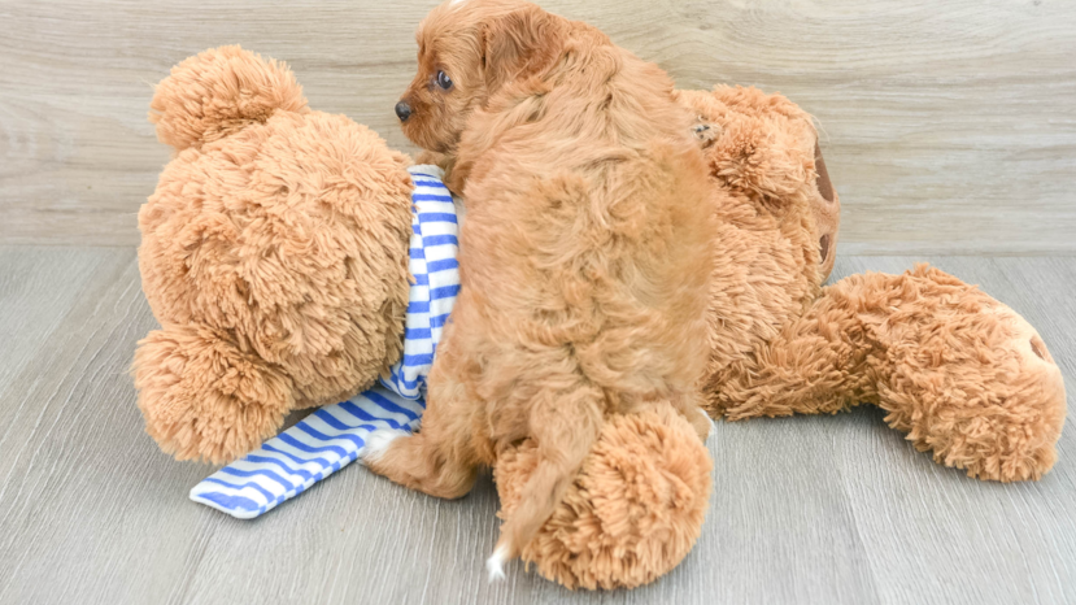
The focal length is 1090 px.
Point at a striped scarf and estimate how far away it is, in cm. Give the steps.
Pixel: (371, 404)
Opposite edges: (255, 516), (457, 220)
Size in the image = √((457 - 255)² + (516 - 220)²) = 358 px
Physical size ≈ 18.4 cm
Distance from the camera = focal length × physical size / size in the image = 1090 × 18.4 / 358 = 56.0 cm
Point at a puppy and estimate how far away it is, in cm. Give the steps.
Pixel: (553, 251)
Opposite edges: (501, 573), (558, 17)
Size in the image = √((558 - 501)² + (573 - 17)²) = 559 px
Physical size ≈ 25.7 cm
Distance from the camera = focal length × physical size / size in the image = 1090 × 25.7 / 559 = 50.1 cm
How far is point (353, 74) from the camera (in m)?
0.717
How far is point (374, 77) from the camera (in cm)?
71.7
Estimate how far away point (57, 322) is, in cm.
70.8
